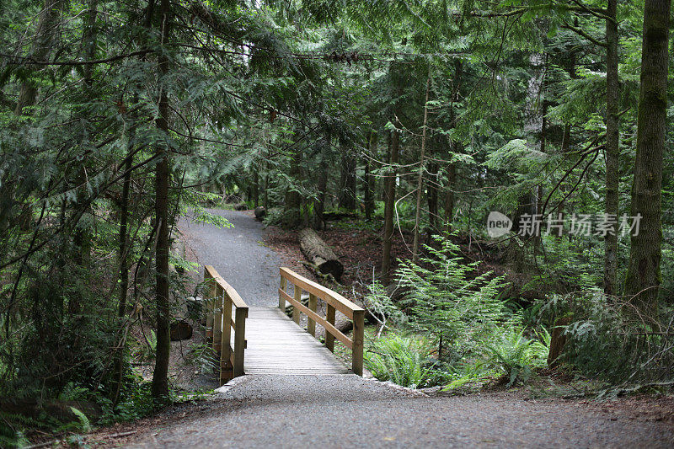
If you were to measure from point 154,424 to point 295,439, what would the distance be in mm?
1798

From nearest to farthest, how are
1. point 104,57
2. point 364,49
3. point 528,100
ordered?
point 104,57, point 364,49, point 528,100

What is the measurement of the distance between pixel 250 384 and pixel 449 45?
27.3ft

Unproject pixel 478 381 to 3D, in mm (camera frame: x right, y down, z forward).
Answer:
(1913, 2111, 6125)

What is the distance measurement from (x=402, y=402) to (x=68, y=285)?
12.2ft

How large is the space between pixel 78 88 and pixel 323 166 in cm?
369

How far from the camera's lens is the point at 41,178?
12.8 ft

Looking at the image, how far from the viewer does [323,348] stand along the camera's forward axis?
8.25 meters

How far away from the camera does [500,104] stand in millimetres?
7555

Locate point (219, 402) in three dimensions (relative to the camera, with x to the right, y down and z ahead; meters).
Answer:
(-1.40, 2.12, 5.41)

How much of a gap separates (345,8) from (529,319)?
921 cm

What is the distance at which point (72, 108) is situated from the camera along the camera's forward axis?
186 inches

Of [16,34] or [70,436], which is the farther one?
[16,34]

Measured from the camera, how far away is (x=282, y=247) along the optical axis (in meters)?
17.2

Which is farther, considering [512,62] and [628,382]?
[512,62]

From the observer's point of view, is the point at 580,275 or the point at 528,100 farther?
the point at 528,100

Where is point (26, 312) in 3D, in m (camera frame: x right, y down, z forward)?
(-3.09, 0.88, 4.53)

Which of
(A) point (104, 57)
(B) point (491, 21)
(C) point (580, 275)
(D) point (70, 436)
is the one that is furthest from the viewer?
(C) point (580, 275)

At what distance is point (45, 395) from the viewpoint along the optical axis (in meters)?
4.29

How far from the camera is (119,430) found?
162 inches

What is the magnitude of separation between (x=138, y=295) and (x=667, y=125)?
921 cm

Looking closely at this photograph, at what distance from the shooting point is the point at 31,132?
4.12 meters

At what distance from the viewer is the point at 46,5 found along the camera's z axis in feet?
21.3
